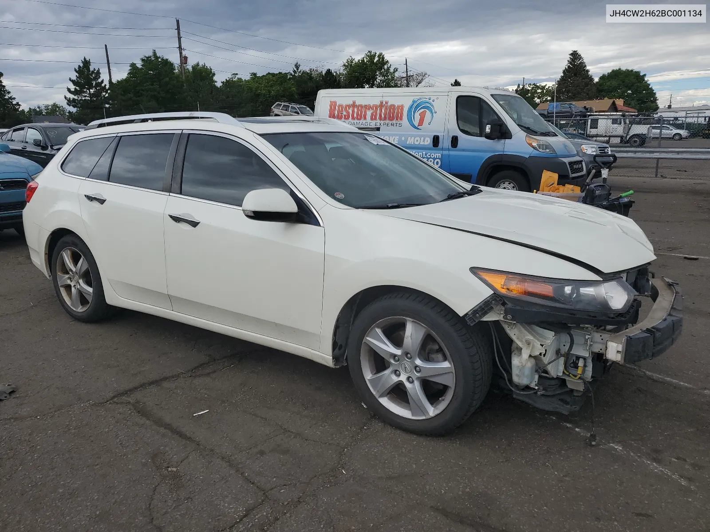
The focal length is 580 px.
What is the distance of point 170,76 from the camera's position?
67125 mm

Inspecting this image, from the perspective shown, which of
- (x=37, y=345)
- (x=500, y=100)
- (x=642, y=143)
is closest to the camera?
(x=37, y=345)

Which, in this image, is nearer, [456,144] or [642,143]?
[456,144]

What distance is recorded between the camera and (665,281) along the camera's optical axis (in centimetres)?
349

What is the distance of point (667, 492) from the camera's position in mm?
2656

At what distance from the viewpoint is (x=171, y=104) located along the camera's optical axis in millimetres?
68250

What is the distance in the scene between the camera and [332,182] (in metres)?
3.59

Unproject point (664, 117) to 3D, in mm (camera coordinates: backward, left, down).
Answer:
(-18484, -9780, -4711)

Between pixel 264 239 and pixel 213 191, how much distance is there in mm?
632

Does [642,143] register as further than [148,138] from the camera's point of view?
Yes

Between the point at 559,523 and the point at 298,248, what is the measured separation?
1897mm

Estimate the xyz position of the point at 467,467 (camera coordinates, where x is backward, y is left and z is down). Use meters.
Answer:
(-2.88, -0.55, 0.99)

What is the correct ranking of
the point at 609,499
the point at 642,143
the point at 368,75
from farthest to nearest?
the point at 368,75
the point at 642,143
the point at 609,499

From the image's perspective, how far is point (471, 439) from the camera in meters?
3.13

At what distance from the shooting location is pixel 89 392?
12.5 ft

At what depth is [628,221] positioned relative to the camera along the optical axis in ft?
12.8

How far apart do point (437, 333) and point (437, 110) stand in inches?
330

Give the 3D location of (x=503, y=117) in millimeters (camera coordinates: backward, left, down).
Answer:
(-10156, -2588, -2581)

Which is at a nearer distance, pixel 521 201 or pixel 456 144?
pixel 521 201

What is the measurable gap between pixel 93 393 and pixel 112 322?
1415 millimetres

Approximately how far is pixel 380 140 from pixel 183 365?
7.38 feet

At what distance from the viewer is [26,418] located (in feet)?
11.4

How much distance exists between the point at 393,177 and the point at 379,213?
732 millimetres
